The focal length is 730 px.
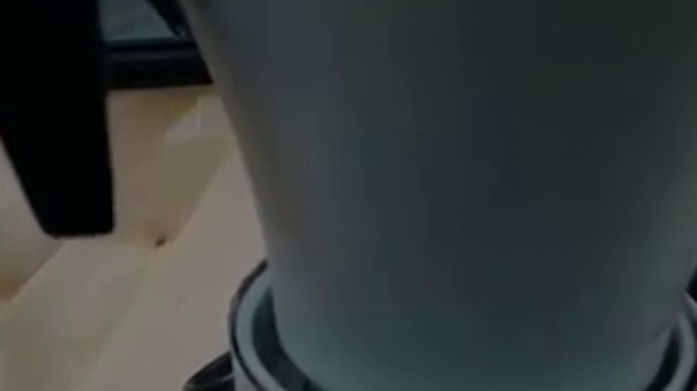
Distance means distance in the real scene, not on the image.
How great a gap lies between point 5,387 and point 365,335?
165 millimetres

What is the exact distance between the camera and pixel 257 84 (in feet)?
0.194

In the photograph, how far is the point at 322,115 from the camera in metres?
0.057

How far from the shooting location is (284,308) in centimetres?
7.7

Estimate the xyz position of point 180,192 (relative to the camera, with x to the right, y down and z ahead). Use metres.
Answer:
(-0.076, -0.001, 0.331)

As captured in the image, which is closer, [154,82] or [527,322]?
[527,322]

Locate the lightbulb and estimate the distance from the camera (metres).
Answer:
(471, 138), 0.054 metres

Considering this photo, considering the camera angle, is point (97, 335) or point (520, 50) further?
point (97, 335)

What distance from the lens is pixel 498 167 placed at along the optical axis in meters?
0.055

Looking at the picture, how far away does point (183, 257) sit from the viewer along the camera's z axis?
26.7 cm

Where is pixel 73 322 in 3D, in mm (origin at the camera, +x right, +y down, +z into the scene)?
(-87, 40, 227)

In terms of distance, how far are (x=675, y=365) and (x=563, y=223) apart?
0.029m

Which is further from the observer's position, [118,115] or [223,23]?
[118,115]

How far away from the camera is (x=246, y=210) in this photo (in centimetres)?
30.7

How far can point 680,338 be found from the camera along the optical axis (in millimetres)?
77

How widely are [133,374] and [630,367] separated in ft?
0.516

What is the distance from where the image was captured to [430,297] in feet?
0.208
